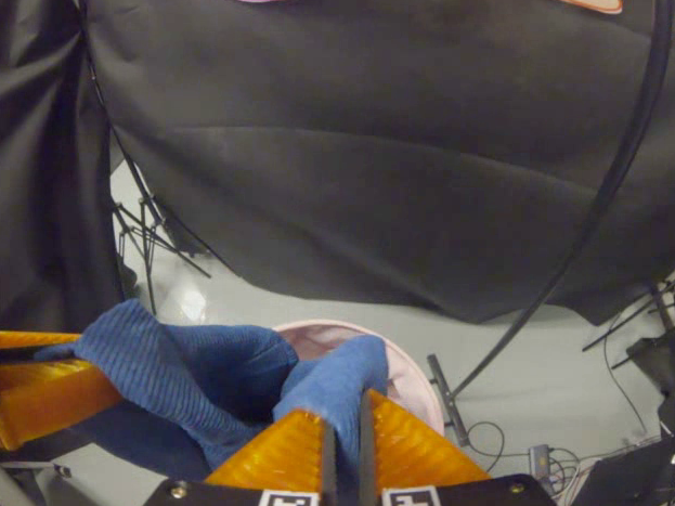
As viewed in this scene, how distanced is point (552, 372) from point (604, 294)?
36.6 cm

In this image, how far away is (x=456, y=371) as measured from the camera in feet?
3.25

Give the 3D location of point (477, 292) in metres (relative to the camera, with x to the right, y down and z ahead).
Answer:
(0.375, 0.118, 0.868)

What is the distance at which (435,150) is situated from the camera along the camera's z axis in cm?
55.5

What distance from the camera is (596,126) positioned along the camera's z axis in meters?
0.42

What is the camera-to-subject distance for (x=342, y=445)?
10.3 cm

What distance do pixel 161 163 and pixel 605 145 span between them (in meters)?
0.92

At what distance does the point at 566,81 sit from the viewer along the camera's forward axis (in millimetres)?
386

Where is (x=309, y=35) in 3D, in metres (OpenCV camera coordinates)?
(-0.046, -0.393, 0.447)

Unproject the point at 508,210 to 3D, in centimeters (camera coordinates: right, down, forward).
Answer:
(33.3, -9.4, 61.0)

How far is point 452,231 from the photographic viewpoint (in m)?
0.70

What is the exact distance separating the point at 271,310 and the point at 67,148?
79.5 cm

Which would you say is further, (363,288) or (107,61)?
(363,288)

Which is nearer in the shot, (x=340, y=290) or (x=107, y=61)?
(x=107, y=61)

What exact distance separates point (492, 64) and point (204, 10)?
0.50m

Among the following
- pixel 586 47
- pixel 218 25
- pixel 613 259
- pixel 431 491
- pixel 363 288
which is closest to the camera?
pixel 431 491

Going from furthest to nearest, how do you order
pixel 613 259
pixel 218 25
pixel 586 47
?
pixel 613 259 > pixel 218 25 > pixel 586 47

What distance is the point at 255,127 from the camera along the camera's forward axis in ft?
1.97

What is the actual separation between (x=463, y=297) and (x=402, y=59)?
713 mm

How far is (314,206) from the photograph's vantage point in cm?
72.5

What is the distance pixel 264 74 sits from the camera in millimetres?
512

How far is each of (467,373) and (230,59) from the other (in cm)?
113.2
